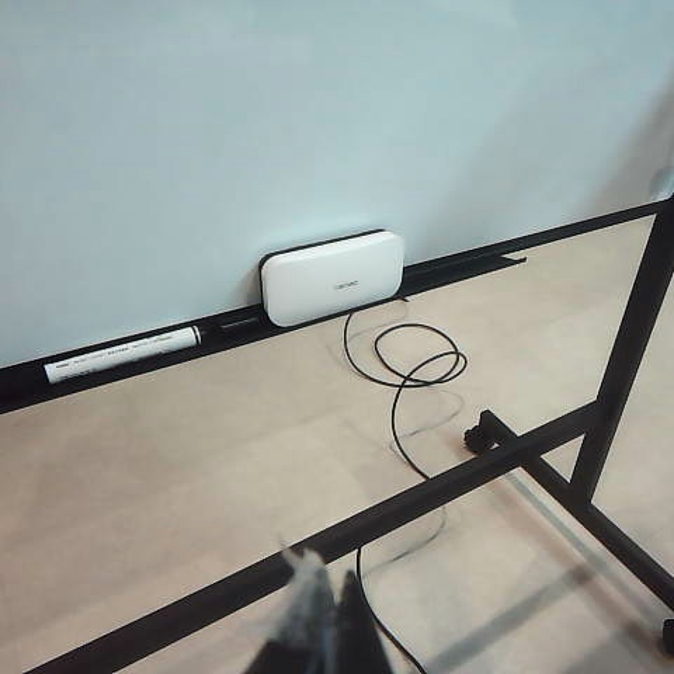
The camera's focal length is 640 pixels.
In the gripper's forward direction, the gap from the tips to the whiteboard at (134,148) measures 0.360 m.
Compared with the fingertips, the whiteboard sits off to the side by 0.164 m to the left.
